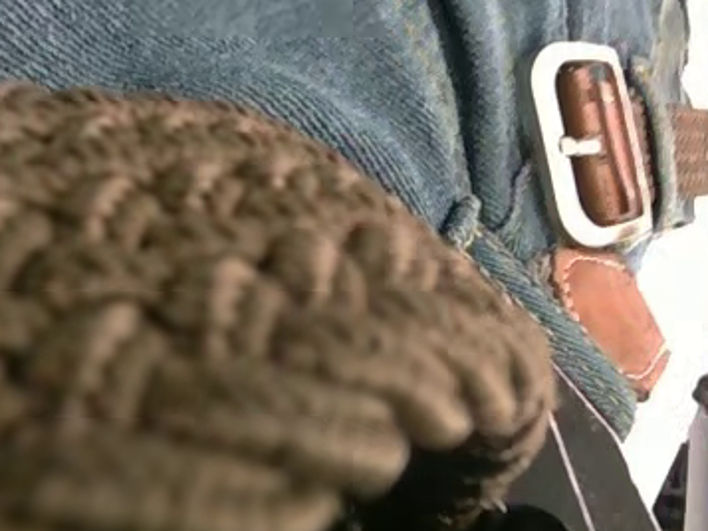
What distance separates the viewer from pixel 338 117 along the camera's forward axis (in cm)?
9.3

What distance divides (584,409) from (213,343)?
0.036m

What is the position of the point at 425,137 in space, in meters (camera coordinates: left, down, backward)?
(-0.009, -0.017, -0.104)

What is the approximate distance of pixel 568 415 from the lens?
0.070 m

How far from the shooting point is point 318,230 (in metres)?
0.063

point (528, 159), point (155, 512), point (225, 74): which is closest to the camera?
point (155, 512)

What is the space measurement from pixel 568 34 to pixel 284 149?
98 mm

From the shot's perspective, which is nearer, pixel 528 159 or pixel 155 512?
pixel 155 512

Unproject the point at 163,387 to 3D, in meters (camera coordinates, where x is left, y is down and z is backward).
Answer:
(0.013, 0.008, -0.054)

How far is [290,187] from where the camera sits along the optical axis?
65 mm

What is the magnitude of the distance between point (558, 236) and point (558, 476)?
0.245 ft

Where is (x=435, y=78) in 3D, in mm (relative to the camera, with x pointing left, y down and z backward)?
(-11, -26, -109)

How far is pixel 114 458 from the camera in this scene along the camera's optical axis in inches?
1.98

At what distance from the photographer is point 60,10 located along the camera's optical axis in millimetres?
76

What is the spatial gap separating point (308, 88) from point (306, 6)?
0.012 m

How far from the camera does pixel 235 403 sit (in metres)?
0.054

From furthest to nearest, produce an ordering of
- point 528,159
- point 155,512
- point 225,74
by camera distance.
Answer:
1. point 528,159
2. point 225,74
3. point 155,512

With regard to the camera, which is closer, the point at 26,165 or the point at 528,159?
the point at 26,165

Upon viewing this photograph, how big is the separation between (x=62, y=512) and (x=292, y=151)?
0.120ft

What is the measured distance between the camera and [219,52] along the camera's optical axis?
0.086 metres

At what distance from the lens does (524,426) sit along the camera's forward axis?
0.061m

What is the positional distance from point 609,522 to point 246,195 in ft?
0.129

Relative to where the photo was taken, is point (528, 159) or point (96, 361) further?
point (528, 159)
